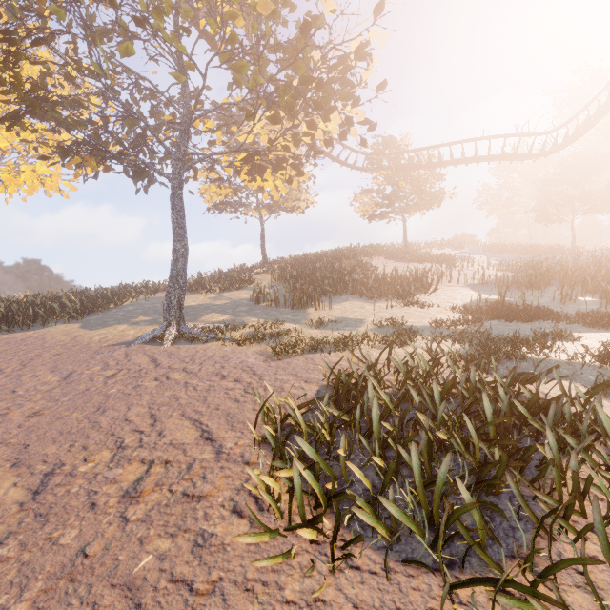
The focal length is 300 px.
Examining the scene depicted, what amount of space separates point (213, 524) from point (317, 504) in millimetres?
1120

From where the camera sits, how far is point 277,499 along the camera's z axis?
327 centimetres

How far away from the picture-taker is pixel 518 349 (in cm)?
835

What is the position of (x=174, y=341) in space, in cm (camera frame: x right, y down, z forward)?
(-475, 134, 1112)

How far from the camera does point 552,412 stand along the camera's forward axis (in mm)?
4270

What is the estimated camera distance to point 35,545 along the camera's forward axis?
298cm

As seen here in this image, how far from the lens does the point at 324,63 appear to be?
508 inches

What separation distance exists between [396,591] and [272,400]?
3.96m

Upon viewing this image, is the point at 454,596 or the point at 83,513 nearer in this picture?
the point at 454,596

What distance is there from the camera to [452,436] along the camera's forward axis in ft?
13.6

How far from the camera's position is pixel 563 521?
9.43ft

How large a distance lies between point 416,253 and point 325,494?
34056 mm

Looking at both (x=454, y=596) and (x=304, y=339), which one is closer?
(x=454, y=596)

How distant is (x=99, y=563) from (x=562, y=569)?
13.0 feet

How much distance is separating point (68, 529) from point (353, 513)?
9.74 ft

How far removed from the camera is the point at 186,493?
365 cm

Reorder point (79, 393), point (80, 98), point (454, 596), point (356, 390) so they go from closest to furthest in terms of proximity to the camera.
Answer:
point (454, 596), point (356, 390), point (79, 393), point (80, 98)

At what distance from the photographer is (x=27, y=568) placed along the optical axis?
274cm

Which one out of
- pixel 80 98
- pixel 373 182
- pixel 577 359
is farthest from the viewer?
pixel 373 182

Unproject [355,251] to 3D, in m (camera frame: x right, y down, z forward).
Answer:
(5.75, -6.07, 34.41)

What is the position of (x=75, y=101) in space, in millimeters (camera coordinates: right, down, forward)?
(-8385, -7443, 11156)

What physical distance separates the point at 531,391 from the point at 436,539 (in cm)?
468

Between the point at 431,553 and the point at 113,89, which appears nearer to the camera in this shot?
the point at 431,553
